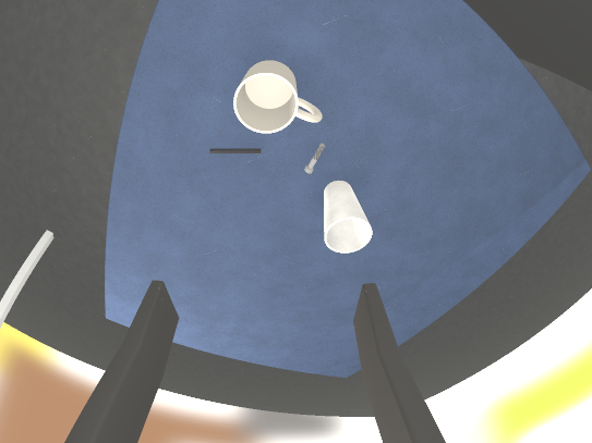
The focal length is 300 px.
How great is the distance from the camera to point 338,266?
0.601 metres

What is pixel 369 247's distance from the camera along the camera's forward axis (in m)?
0.569

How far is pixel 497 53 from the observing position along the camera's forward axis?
324 mm

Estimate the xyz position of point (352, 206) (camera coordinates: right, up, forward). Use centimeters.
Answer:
(7.8, 2.1, 40.6)

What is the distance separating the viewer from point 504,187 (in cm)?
48.3

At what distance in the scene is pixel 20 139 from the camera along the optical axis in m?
1.164

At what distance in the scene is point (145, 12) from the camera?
2.896 feet

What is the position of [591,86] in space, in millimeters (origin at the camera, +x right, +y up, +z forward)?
(763, 337, 441)

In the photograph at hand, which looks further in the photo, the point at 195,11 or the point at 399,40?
the point at 399,40

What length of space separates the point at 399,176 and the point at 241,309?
0.476 m

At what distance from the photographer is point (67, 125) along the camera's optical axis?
45.64 inches

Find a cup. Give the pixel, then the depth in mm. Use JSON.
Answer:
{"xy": [343, 209], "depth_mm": 399}

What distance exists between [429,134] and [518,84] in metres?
0.186

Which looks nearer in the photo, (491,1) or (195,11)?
(195,11)

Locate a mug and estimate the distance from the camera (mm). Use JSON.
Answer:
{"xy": [270, 99], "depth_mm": 377}

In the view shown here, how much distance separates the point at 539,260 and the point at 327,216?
2.613 meters

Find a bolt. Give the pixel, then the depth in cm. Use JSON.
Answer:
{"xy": [314, 159], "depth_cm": 43.2}

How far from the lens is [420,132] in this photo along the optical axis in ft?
1.359

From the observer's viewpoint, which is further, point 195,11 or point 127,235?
point 127,235

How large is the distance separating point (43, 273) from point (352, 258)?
2.703m
